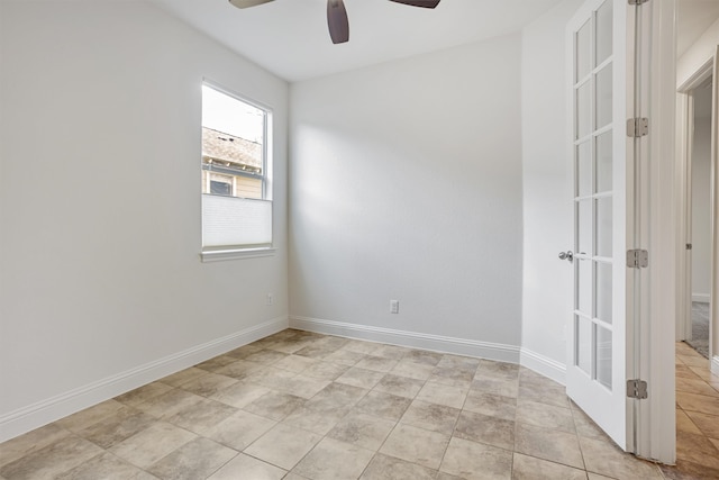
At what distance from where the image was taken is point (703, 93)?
4180 millimetres

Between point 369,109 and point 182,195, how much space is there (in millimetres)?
1884

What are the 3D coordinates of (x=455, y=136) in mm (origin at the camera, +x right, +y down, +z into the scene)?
(847, -911, 2996)

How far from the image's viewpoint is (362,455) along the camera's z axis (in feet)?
5.44

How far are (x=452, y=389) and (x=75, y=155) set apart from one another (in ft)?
9.29

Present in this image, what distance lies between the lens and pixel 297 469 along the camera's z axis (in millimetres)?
1564

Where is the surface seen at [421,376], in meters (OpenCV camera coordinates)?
(0.48, 1.04, 2.59)

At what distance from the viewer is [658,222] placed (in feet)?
5.19

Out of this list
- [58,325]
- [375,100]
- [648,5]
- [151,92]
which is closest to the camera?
[648,5]

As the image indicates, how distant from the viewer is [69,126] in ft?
6.59

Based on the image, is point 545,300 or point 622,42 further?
point 545,300

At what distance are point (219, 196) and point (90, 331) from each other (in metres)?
1.41

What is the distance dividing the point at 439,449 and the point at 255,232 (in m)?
2.52

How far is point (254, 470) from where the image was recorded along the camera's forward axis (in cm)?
156

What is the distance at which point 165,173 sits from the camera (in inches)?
101

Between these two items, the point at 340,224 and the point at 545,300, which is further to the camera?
the point at 340,224

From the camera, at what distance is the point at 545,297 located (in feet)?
8.57

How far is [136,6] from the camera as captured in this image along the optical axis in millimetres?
2328

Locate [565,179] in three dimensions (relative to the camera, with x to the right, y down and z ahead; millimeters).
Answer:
(1400, -412, 2309)

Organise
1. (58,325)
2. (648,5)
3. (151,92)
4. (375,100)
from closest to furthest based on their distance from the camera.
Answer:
1. (648,5)
2. (58,325)
3. (151,92)
4. (375,100)

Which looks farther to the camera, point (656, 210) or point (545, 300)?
point (545, 300)

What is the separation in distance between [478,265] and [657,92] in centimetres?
168

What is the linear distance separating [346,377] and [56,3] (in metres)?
2.95
